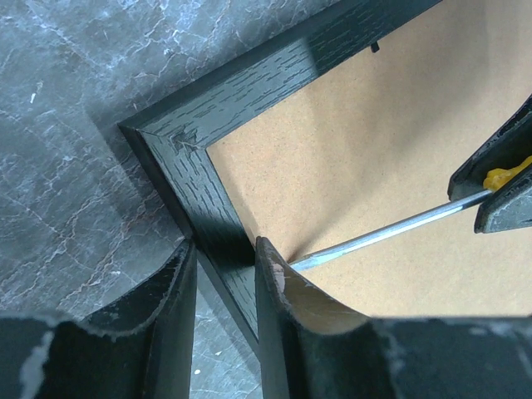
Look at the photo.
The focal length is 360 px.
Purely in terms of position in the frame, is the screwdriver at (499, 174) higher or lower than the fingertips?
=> higher
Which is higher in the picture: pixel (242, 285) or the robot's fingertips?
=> the robot's fingertips
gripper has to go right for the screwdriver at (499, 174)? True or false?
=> true
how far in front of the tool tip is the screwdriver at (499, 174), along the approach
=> 0.8 inches
